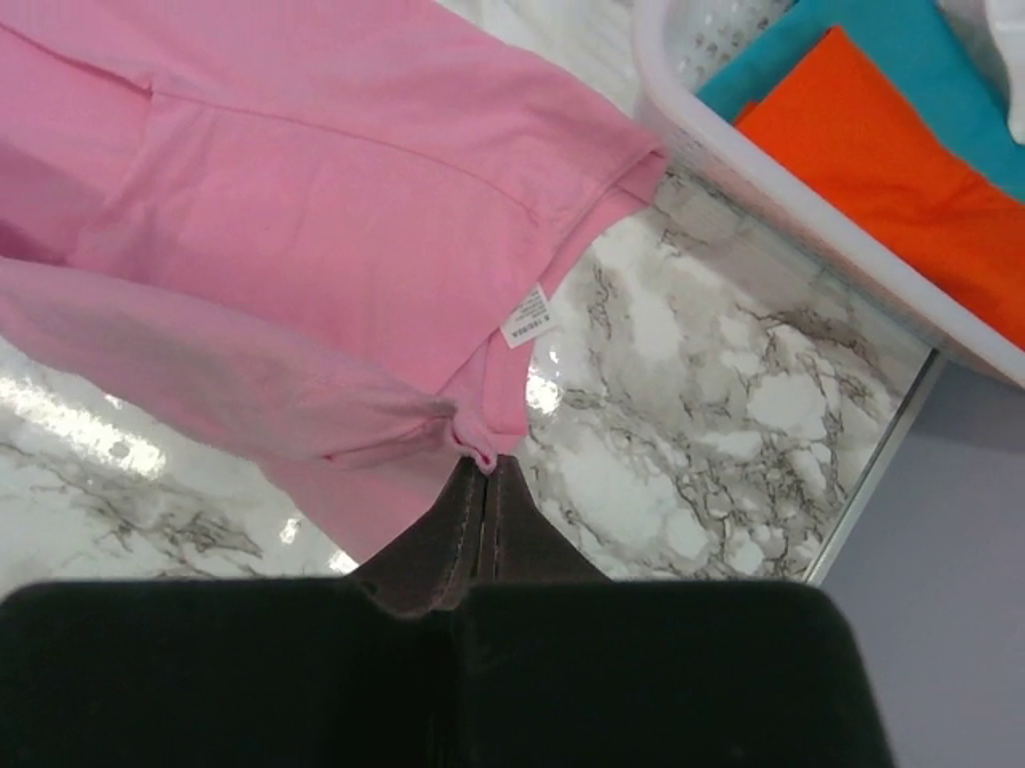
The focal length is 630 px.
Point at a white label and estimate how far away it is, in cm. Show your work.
Position in the image: (532, 319)
Endpoints: (502, 328), (547, 305)
Apparent size = √((547 - 502)² + (328 - 305)²) = 51 px
Actual size ≈ 2.9 cm
Distance = focal length × actual size / apparent size = 630 × 2.9 / 51 = 35.8 cm
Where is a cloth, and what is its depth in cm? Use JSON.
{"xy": [905, 36], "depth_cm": 32.1}
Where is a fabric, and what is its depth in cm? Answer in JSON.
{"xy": [856, 143], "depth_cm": 31.5}
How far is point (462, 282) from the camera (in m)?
0.336
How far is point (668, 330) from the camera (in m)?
0.366
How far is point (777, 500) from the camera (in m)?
0.389
